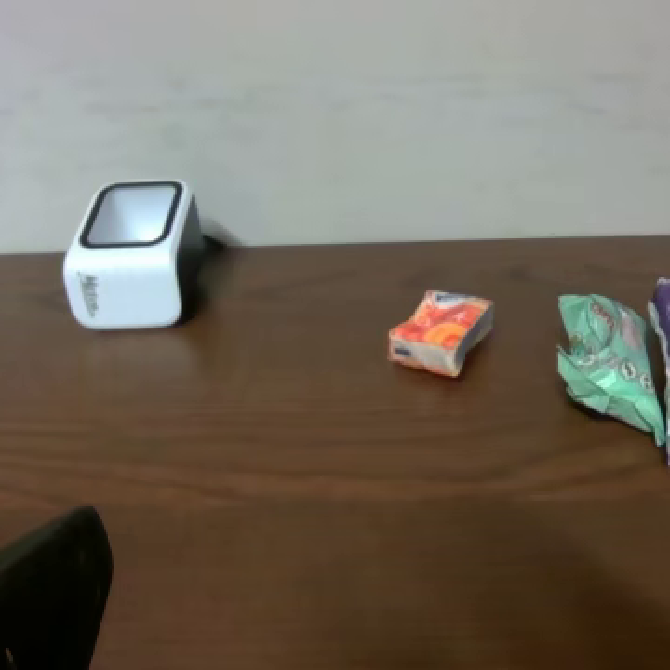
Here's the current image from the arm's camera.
Quick check: width of the small orange packet near x=432, y=341 (cm)?

Looks like 5.4cm.

